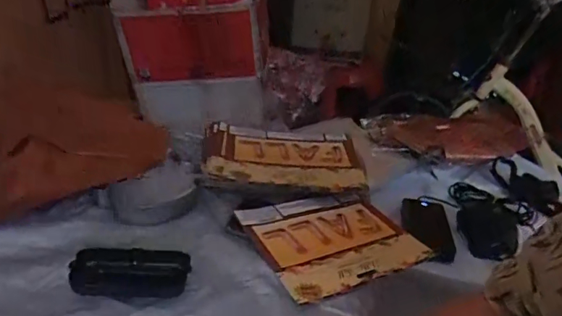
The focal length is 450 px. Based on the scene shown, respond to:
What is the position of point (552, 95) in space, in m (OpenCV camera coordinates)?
(0.988, -0.228, 1.651)

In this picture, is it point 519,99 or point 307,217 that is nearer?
point 307,217

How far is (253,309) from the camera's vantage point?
445 millimetres

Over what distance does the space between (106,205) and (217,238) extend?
0.135 meters

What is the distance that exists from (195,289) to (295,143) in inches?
12.15

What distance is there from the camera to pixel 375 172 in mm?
938

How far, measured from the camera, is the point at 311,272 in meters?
0.492

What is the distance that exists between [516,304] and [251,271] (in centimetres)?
25.1

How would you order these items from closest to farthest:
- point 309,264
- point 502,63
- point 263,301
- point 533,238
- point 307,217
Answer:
1. point 533,238
2. point 263,301
3. point 309,264
4. point 307,217
5. point 502,63

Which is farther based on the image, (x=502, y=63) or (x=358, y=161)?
(x=502, y=63)

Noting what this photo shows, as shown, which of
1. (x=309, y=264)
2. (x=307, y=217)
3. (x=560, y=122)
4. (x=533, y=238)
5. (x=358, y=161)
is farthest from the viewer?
(x=560, y=122)

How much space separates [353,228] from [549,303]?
10.56 inches

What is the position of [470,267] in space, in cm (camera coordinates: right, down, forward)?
(35.5, 20.5, 84.8)

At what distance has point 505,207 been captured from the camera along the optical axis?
836 mm

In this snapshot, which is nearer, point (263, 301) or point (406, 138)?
point (263, 301)

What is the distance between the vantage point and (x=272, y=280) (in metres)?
0.475

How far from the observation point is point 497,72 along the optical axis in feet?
4.657

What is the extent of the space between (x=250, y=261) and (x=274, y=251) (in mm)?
31

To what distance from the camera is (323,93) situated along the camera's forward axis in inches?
69.21

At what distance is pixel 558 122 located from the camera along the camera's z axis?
1738mm

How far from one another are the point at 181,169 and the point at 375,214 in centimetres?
26.8

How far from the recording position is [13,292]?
1.408ft

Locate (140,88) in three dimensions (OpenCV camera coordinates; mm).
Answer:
(-402, -199, 1291)
